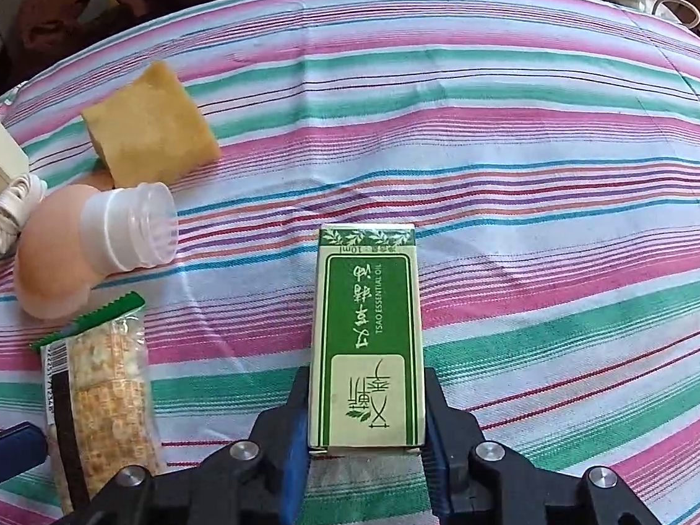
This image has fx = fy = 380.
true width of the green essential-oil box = 1 in
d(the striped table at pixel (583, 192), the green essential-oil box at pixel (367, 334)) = 5 in
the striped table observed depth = 6 in
